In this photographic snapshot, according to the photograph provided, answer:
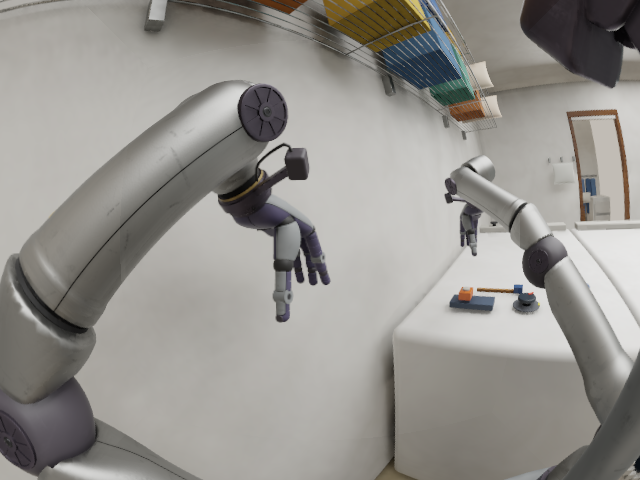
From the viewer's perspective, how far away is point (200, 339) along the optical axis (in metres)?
0.401

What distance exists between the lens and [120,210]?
0.354ft

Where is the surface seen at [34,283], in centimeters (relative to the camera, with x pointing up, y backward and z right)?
(-2.3, -7.0, -14.8)

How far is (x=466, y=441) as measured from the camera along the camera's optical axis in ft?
1.991

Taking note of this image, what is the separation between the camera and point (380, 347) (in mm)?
834

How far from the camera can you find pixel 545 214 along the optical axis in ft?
8.639

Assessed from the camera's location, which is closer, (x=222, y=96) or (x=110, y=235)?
(x=110, y=235)

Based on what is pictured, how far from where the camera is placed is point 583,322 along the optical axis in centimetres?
22.1

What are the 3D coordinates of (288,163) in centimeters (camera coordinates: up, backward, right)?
(6.4, -20.7, -2.6)

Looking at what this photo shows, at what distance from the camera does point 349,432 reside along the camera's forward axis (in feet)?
2.342

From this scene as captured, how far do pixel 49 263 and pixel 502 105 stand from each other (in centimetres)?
431.3

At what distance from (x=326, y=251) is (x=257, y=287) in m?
0.214

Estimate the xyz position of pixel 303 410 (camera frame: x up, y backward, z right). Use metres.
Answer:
(-0.451, -0.569, -0.044)

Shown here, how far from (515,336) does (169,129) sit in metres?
0.829

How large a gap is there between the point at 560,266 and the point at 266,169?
1.918ft

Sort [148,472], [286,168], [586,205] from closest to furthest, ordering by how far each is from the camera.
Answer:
[148,472] < [286,168] < [586,205]

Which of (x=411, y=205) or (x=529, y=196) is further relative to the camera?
(x=529, y=196)

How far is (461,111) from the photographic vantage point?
145.0 centimetres

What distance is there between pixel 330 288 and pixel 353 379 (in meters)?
0.336

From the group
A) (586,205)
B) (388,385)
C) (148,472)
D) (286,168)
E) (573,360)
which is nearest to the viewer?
(148,472)

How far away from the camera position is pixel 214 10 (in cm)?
38.6

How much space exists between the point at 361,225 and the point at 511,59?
9.500ft

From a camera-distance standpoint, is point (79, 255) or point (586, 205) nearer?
point (79, 255)
